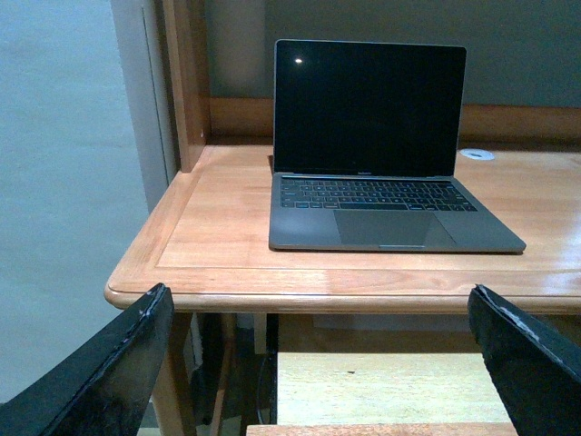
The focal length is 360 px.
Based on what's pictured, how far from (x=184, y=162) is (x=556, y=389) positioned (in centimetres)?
57.0

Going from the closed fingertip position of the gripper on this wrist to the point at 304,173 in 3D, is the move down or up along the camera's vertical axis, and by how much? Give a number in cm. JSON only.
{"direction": "up", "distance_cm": 10.3}

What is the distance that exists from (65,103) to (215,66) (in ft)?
0.986

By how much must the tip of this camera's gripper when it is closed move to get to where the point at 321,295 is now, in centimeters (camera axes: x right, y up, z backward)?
(2.0, -4.4, -22.8)

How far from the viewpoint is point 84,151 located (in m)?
0.572

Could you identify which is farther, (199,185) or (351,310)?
(199,185)

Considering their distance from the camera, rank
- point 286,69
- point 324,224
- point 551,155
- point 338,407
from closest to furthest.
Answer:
point 338,407
point 324,224
point 286,69
point 551,155

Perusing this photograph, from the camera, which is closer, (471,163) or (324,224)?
(324,224)

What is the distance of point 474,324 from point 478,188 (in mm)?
528

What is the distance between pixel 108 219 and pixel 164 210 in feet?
0.728

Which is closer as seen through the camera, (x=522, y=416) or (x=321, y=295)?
(x=522, y=416)

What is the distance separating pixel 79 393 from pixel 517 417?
0.302 feet

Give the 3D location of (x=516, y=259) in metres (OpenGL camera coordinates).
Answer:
(0.246, -0.039, -0.390)

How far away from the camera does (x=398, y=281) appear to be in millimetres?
350

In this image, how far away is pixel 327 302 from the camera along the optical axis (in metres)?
0.329

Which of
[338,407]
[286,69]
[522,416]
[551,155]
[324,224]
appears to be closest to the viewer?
[522,416]

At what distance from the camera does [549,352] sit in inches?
2.85

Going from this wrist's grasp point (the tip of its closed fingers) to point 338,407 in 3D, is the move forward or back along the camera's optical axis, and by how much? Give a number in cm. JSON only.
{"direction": "forward", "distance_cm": 21.0}

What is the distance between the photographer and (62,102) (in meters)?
0.534

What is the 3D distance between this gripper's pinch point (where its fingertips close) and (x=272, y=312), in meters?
0.244

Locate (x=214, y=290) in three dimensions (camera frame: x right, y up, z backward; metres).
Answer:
(-0.071, -0.063, -0.341)

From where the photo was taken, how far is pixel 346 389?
328mm

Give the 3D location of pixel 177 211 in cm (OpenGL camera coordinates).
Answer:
(-14.8, 1.6, -47.5)

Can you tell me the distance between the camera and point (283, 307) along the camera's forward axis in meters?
0.332

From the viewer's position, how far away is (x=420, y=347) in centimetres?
37.5

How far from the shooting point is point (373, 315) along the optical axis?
1.325ft
